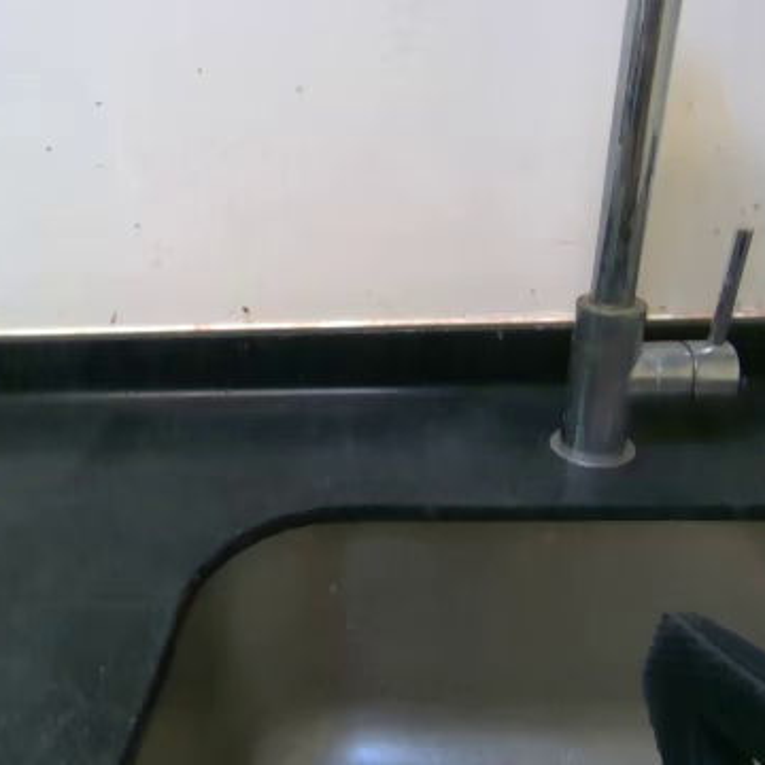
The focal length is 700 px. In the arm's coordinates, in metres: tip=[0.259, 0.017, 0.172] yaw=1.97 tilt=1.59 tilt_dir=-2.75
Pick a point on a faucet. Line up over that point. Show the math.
Faucet: at (621, 234)
Where the gripper would land: below the image
Offset right in the image: about 0.159 m
Offset up in the image: about 0.299 m
Image right, in the arm's axes = (cos(yaw), sin(yaw)) = (cos(1.97), sin(1.97)) = (-0.389, 0.921)
Image up, in the arm's axes = (-sin(yaw), cos(yaw)) = (-0.921, -0.389)
Move = offset right * image right + offset up * image up = 0.159 * (-0.389, 0.921) + 0.299 * (-0.921, -0.389) = (-0.337, 0.030) m
Target = tip + move = (0.259, 0.017) + (-0.337, 0.030) = (-0.078, 0.047) m
Distance to move = sqrt((-0.337)^2 + 0.030^2) = 0.338 m
Lined up before the move (within 0.02 m)? 0.338 >= 0.02, so no
